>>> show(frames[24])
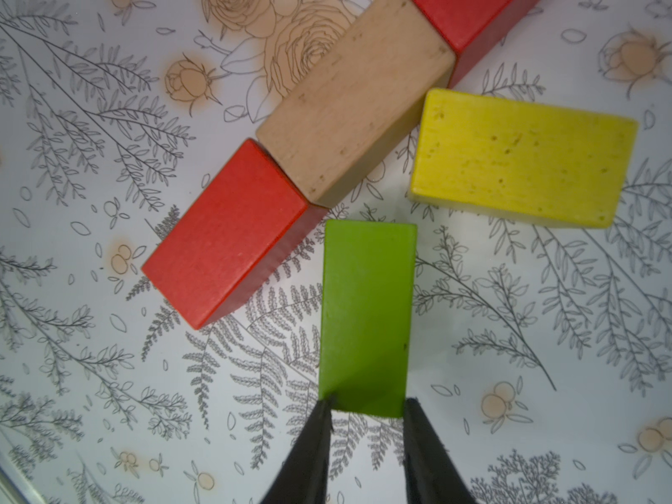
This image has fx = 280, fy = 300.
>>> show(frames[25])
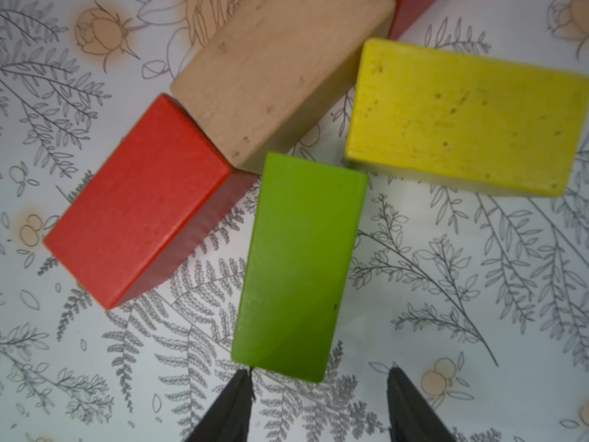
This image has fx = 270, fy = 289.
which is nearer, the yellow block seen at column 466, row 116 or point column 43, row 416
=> the yellow block seen at column 466, row 116
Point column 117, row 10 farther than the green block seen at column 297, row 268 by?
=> around 34 mm
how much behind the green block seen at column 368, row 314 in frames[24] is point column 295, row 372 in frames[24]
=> around 42 mm
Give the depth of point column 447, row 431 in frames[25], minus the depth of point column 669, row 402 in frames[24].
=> -40 mm
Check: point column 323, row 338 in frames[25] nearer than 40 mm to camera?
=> no
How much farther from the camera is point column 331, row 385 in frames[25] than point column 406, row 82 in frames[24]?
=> 28 mm
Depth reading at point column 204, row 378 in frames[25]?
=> around 121 mm
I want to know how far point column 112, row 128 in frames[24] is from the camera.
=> around 140 mm
